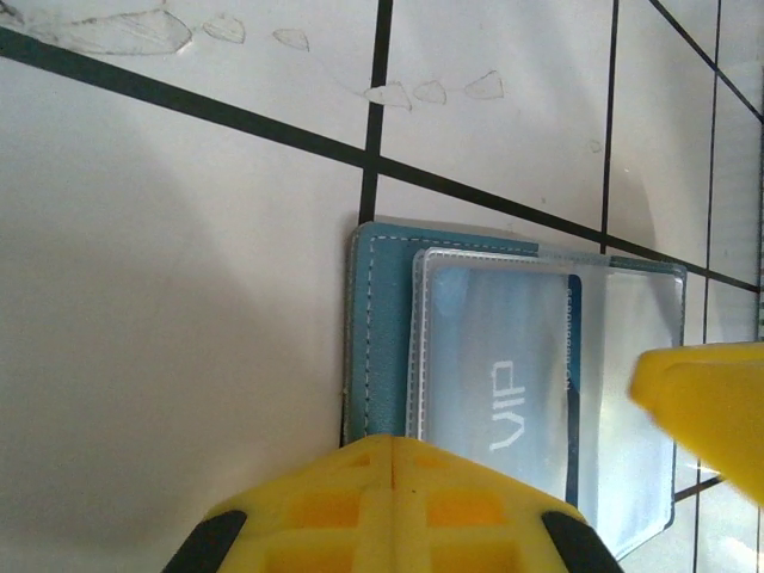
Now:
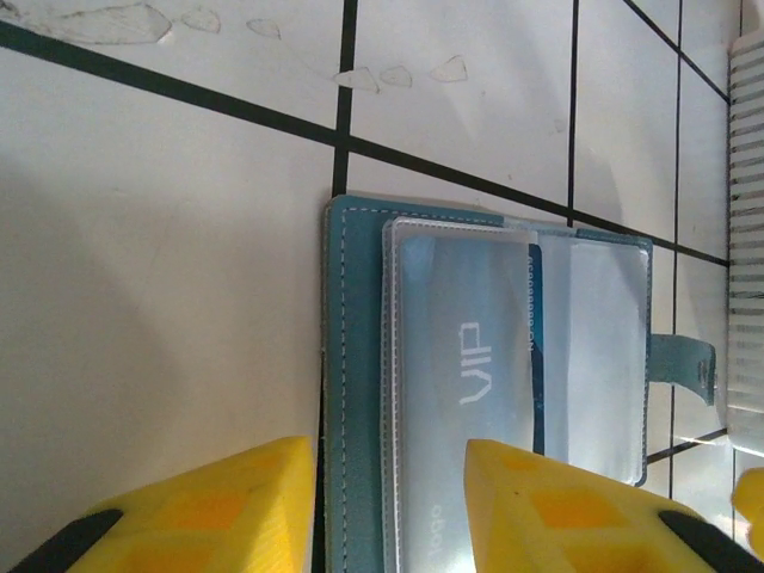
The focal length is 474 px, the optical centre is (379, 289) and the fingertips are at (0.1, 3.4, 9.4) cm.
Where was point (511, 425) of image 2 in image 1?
[544, 471]
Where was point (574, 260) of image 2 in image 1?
[610, 291]
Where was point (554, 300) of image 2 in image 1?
[588, 334]
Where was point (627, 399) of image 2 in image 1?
[658, 438]
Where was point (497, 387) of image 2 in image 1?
[530, 431]
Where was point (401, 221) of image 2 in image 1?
[434, 251]
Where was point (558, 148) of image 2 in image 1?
[593, 169]
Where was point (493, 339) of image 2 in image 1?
[527, 379]
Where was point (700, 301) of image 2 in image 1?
[730, 329]
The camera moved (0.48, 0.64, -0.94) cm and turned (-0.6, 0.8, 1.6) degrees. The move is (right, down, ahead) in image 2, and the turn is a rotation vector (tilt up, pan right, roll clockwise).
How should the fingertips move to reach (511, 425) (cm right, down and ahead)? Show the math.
In image 1: (544, 471)
Lens distortion: small
Without the rotation = (544, 471) rotated by (0.6, -0.8, -1.6) degrees = (541, 460)
Shift in y = 460 - 425 = 35 px
Pixels from centre = 460 - 289 = 171 px
Depth = (focal length * move down - pixels from centre * move ahead) / shift = (474 * 0.64 - 171 * (-0.94)) / 35 = (303.36 - (-160.74)) / 35 = 464.1 / 35 = 13.3 cm
Right of the camera = (x - centre x) * depth / focal length = (511 - 379) * 13.3 / 474 = 3.7 cm
Down from the camera = (y - centre y) * depth / focal length = (425 - 289) * 13.3 / 474 = 3.8 cm
From the fingertips = (right, down, depth) - fingertips = (3.7, 3.8, 13.3) - (0.1, 3.4, 9.4) = (3.6, 0.4, 3.9) cm
Between the fingers? no
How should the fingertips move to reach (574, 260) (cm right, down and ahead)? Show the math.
In image 1: (610, 291)
Lens distortion: small
Without the rotation = (610, 291) rotated by (0.6, -0.8, -1.6) degrees = (602, 280)
Shift in x = 602 - 574 = 28 px
Pixels from centre = 602 - 379 = 223 px
Depth = (focal length * move right - pixels from centre * move ahead) / shift = (474 * 0.48 - 223 * (-0.94)) / 28 = (227.52 - (-209.62)) / 28 = 437.14 / 28 = 15.6 cm
Right of the camera = (x - centre x) * depth / focal length = (574 - 379) * 15.6 / 474 = 6.4 cm
Down from the camera = (y - centre y) * depth / focal length = (260 - 289) * 15.6 / 474 = -1.0 cm
From the fingertips = (right, down, depth) - fingertips = (6.4, -1.0, 15.6) - (0.1, 3.4, 9.4) = (6.3, -4.4, 6.2) cm
Between the fingers? no
